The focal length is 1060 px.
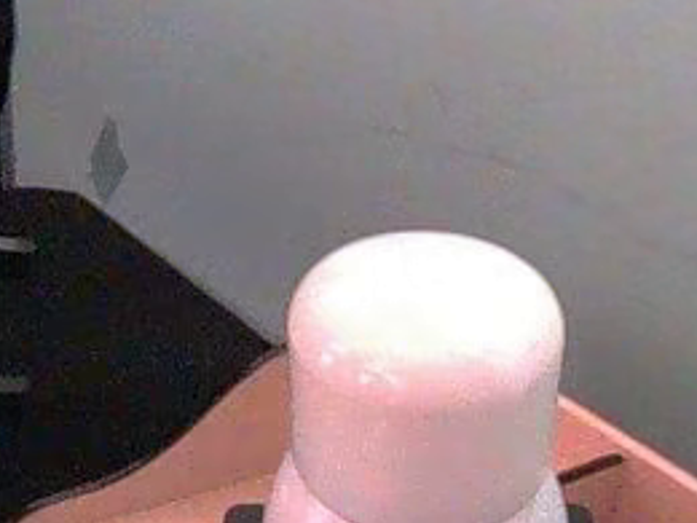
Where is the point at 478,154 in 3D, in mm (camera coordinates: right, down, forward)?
(66, -55, 536)

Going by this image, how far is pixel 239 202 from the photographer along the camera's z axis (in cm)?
73.1

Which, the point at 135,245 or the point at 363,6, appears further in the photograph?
the point at 135,245

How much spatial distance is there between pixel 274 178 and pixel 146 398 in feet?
0.541

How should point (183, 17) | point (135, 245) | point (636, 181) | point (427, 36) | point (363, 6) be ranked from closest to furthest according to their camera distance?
point (636, 181) → point (427, 36) → point (363, 6) → point (183, 17) → point (135, 245)

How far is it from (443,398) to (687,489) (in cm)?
25.8

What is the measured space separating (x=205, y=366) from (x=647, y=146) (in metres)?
0.333

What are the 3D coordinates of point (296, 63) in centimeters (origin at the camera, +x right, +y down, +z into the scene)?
(-3.2, -12.3, 65.0)

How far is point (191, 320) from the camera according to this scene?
73.3 centimetres

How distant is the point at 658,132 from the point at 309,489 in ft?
1.145

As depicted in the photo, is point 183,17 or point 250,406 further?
point 183,17

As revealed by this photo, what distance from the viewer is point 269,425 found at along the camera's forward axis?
413 millimetres

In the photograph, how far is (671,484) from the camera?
35.2 centimetres

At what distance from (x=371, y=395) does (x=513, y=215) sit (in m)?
0.414

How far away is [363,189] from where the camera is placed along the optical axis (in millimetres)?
618

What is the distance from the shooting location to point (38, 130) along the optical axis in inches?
39.60

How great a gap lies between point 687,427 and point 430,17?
0.241 metres

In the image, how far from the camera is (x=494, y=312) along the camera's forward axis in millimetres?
122

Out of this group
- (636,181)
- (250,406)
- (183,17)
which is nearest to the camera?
(250,406)

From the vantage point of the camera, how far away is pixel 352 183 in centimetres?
62.4

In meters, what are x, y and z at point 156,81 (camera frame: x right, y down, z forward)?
(-0.146, -0.137, 0.800)

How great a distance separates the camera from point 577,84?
47.6 centimetres
